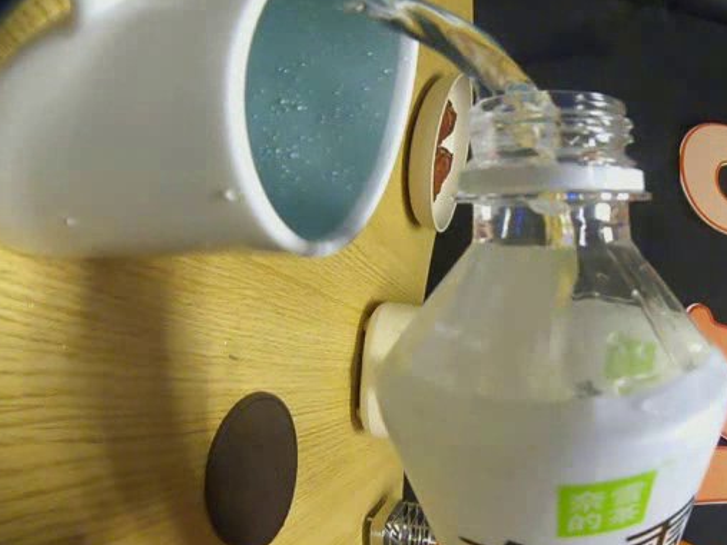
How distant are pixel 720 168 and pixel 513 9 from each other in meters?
0.526

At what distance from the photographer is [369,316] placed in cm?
39.5

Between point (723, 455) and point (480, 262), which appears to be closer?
point (480, 262)

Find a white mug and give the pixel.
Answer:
(192, 97)

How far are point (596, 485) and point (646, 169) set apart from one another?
0.722m

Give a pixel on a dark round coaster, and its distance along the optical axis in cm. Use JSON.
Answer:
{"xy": [251, 472], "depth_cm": 24.4}

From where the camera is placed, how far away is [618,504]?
0.174 feet

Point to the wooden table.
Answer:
[63,376]

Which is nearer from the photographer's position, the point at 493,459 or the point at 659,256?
the point at 493,459

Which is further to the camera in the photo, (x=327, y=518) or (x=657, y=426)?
(x=327, y=518)

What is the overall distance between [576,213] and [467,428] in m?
0.041

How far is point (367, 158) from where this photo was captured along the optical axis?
11.3 centimetres

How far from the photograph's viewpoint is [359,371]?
393mm

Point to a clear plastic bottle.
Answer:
(557, 432)

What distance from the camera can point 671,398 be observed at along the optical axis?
52 millimetres

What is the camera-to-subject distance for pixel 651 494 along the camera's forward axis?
5.2cm

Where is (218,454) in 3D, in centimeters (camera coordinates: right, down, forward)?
(-8.3, 9.7, 21.8)

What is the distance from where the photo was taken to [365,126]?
0.113 metres

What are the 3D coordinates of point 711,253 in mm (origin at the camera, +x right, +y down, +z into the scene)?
(498, -48, 549)

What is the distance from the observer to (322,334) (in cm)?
34.2

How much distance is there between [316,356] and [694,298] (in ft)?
1.750
